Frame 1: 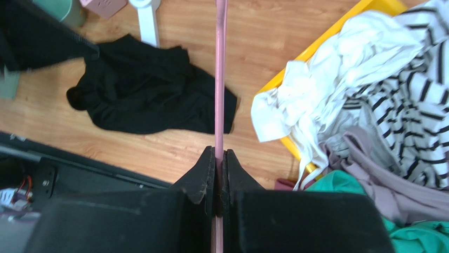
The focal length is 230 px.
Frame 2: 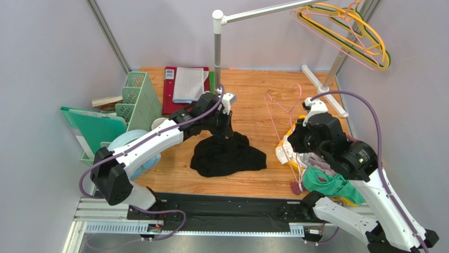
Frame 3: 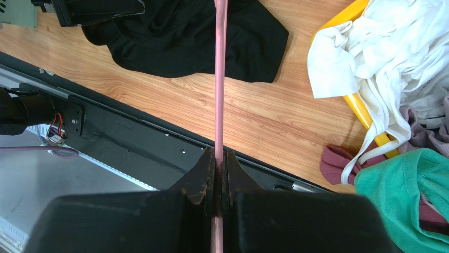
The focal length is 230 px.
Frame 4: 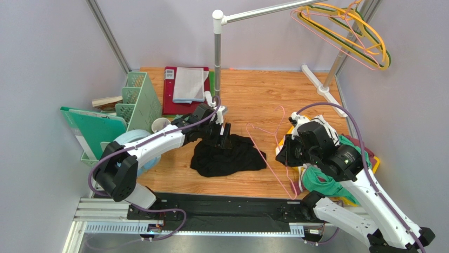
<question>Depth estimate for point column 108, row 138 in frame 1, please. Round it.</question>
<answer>0.47 metres.</answer>
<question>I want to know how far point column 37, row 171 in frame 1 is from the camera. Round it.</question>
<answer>Point column 37, row 171 in frame 1 sits about 0.50 metres away.</answer>
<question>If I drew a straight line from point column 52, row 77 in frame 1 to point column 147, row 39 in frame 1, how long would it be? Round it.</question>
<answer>Roughly 0.25 metres in a straight line.</answer>
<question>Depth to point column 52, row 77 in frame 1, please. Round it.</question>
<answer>Close to 0.50 metres.</answer>
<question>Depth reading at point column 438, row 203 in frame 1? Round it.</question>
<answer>I'd estimate 0.27 metres.</answer>
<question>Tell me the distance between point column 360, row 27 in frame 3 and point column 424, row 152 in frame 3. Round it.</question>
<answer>Around 0.14 metres, point to point.</answer>
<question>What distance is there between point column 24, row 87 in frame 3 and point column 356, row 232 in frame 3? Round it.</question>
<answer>Best guess: 0.69 metres.</answer>
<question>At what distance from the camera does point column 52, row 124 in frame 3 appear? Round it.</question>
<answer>Somewhere near 0.50 metres.</answer>
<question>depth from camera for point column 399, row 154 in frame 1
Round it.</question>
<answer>0.32 metres, roughly.</answer>
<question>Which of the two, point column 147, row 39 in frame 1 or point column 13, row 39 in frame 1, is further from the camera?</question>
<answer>Point column 147, row 39 in frame 1 is deeper.</answer>
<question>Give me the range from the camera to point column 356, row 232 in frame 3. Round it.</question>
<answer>About 0.03 metres.</answer>
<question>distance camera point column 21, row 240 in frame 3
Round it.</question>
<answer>That's 0.68 metres.</answer>
